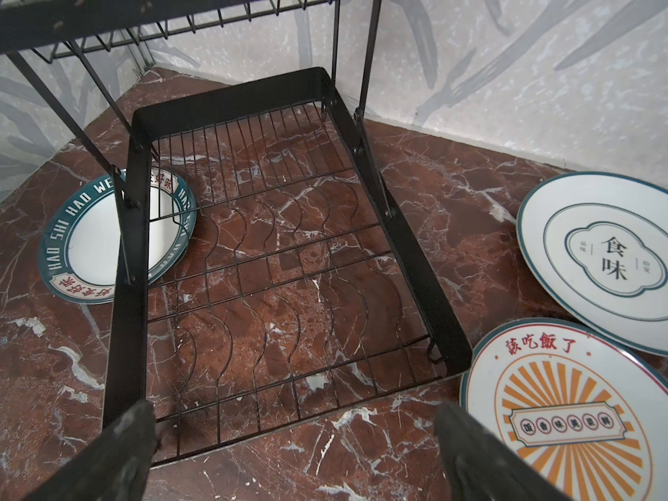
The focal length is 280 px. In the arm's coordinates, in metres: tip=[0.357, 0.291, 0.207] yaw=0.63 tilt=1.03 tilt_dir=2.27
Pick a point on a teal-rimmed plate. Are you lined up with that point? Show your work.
Teal-rimmed plate: at (609, 235)
Going straight down, the gripper lands at: (317, 431)
Error right in the image ≈ 0.336 m
Error up in the image ≈ 0.179 m
Image right, in the arm's axes = (cos(yaw), sin(yaw)) = (cos(0.63), sin(0.63)) = (0.808, 0.589)
Image up, in the arm's axes = (-sin(yaw), cos(yaw)) = (-0.589, 0.808)
Move = error right × image right + error up × image up = 0.336 × (0.808, 0.589) + 0.179 × (-0.589, 0.808) = (0.166, 0.343) m
New position = tip + move = (0.357, 0.291) + (0.166, 0.343) = (0.523, 0.634) m
Length of the move = √(0.166² + 0.343²) = 0.381 m
Lined up (within 0.02 m)? 0.381 ≥ 0.02, so no
